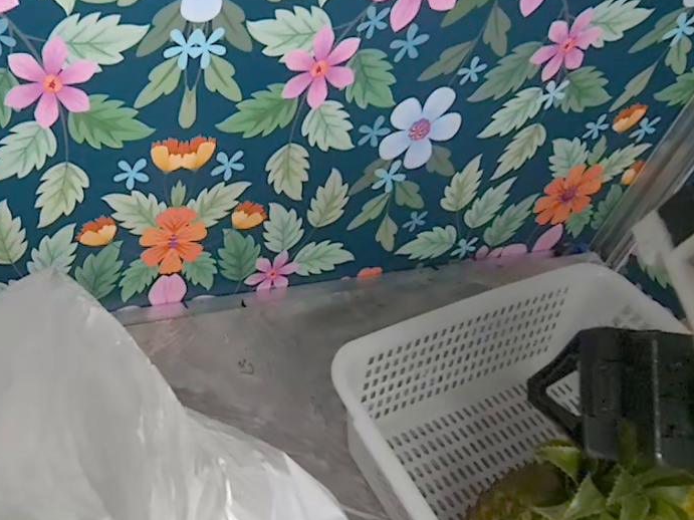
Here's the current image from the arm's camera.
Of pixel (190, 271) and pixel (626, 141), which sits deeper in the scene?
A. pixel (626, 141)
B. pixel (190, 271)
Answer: A.
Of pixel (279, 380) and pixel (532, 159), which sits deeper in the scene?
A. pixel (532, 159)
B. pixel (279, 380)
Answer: A.
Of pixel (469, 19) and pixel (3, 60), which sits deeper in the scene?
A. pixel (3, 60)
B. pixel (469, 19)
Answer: B.
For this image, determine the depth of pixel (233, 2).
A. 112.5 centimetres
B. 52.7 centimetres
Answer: B.
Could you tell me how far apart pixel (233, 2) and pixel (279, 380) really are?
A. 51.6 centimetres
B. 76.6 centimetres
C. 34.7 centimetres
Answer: C.
